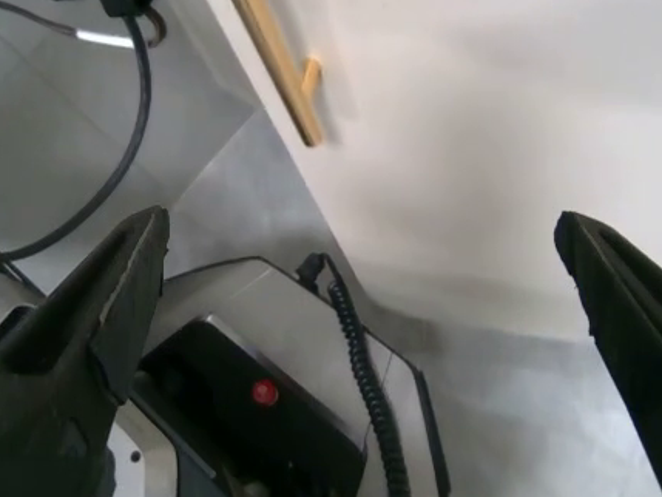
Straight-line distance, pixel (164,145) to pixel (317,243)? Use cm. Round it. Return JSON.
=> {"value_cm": 32}
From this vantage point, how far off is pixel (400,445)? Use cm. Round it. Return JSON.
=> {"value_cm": 63}
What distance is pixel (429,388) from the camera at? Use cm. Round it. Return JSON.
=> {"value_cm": 76}
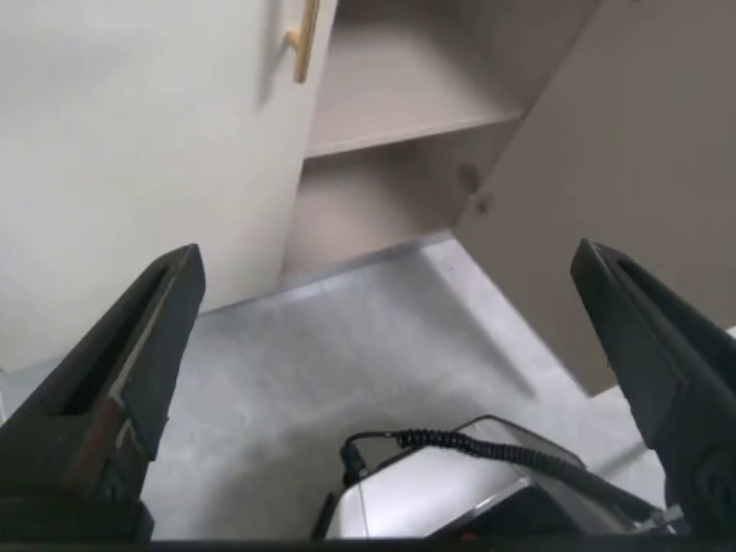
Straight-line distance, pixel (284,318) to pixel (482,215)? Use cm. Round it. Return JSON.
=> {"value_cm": 41}
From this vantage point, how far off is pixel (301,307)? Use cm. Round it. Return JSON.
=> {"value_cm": 94}
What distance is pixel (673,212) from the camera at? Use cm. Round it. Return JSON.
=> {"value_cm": 65}
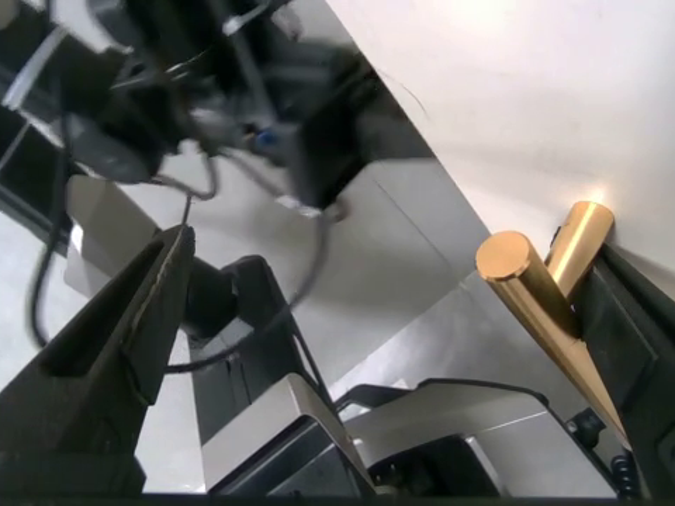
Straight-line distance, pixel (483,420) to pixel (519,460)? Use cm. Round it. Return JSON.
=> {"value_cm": 6}
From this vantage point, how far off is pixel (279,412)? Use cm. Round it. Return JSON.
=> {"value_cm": 46}
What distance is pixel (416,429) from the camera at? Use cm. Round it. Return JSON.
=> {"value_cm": 67}
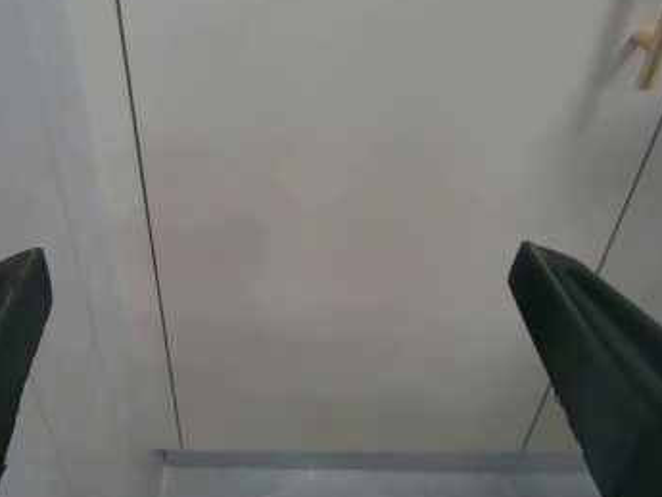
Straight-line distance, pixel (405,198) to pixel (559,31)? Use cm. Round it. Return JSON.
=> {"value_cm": 18}
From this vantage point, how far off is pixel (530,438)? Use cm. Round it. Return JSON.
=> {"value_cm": 82}
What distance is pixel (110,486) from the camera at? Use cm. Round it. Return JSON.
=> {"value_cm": 52}
